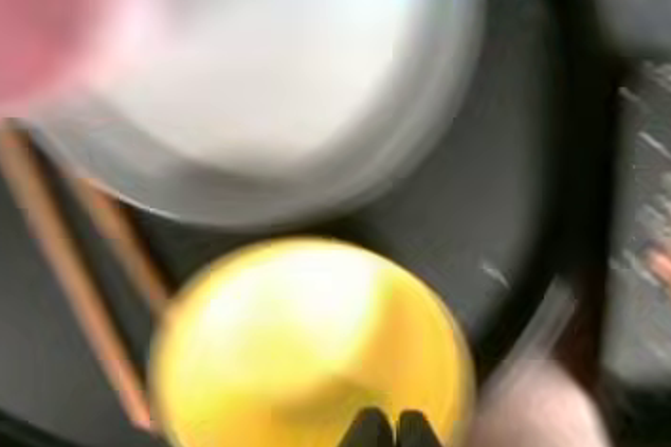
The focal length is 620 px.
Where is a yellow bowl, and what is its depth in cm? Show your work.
Pixel: (306, 338)
Edge pixels: (161, 426), (444, 306)
Size in the image = sqrt((444 - 161)**2 + (426 - 306)**2) = 307 px
Real size ~ 12.7 cm
Depth = focal length * real size / size in the image = 620 * 12.7 / 307 = 25.6 cm
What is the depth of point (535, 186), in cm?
27.5
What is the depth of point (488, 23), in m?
0.257
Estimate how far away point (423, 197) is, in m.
0.277
